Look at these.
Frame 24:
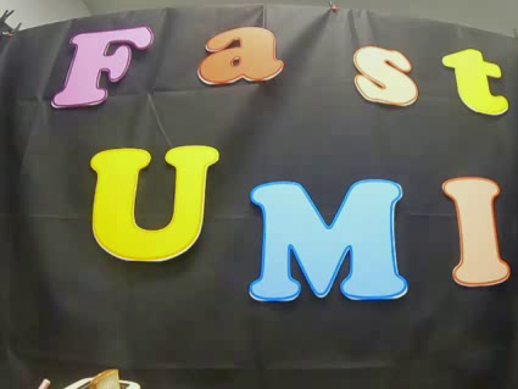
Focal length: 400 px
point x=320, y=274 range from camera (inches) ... 32.7
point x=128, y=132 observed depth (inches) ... 39.3
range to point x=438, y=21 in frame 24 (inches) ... 45.9
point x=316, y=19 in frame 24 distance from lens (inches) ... 45.5
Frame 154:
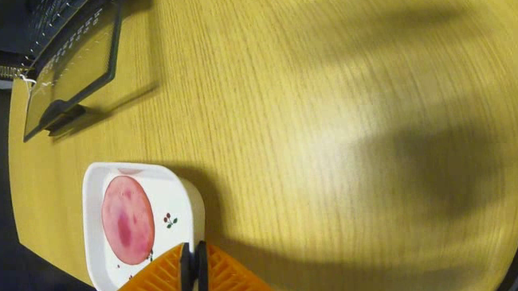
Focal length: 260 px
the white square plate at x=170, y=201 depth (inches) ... 6.6
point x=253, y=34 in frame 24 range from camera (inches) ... 44.5
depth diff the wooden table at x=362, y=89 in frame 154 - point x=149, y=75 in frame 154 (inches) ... -2.8
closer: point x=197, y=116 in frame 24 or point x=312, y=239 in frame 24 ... point x=312, y=239 in frame 24
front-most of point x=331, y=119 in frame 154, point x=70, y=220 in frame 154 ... point x=331, y=119 in frame 154
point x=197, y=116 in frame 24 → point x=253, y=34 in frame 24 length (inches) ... 14.7
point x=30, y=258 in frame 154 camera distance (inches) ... 23.8
